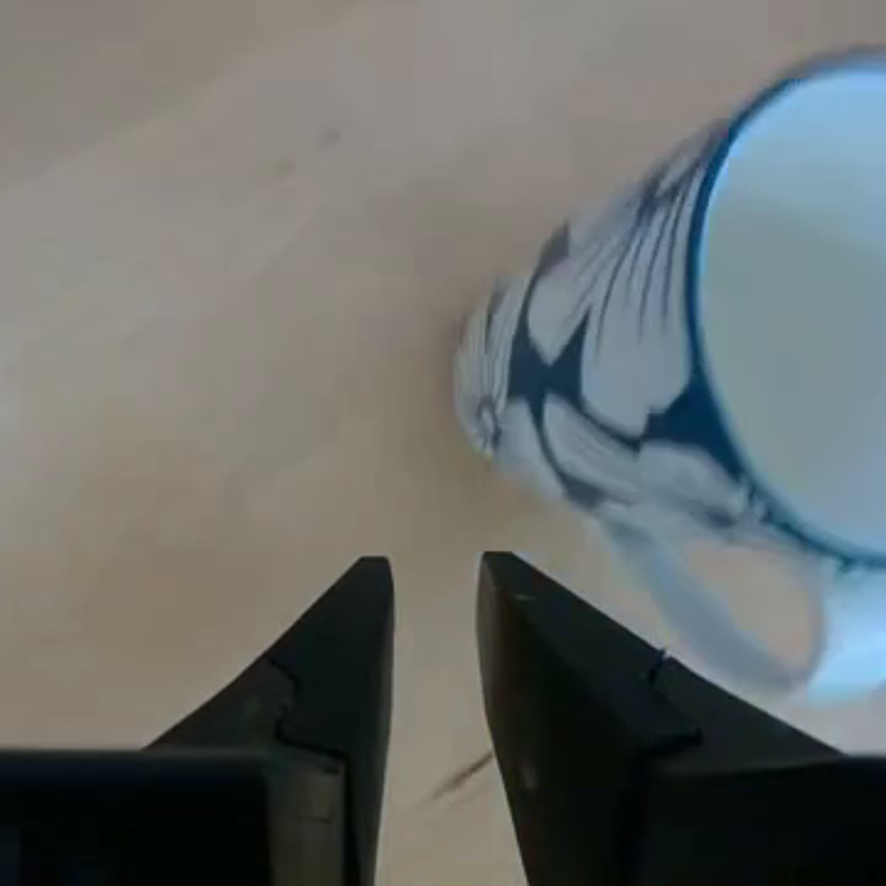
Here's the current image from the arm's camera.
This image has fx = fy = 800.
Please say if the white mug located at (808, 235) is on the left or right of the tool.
right
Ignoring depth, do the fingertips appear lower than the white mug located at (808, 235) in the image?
yes
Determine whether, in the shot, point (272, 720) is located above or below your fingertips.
below
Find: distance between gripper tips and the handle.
3.4 in
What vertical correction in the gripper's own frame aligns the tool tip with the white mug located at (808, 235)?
up 1.7 in
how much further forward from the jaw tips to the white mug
1.8 in
